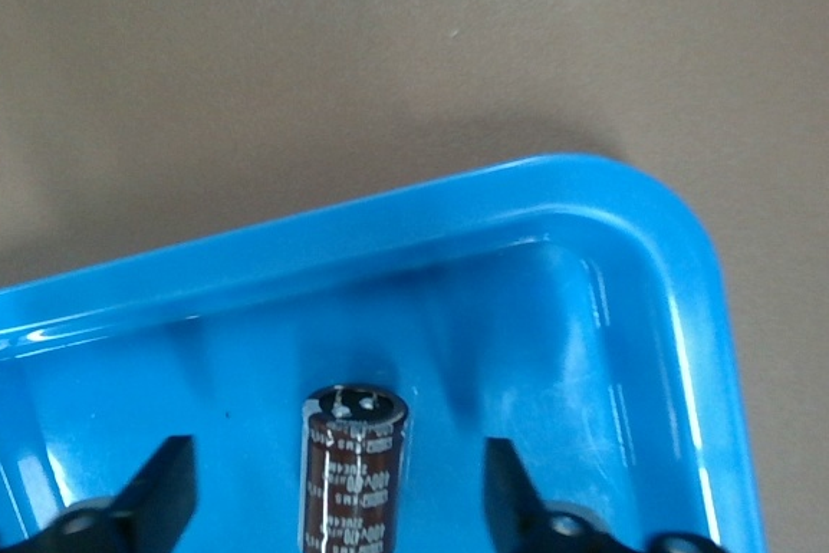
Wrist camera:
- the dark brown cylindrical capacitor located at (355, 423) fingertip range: 2.5 centimetres
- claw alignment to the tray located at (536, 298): right by 5.7 centimetres, up by 5.3 centimetres
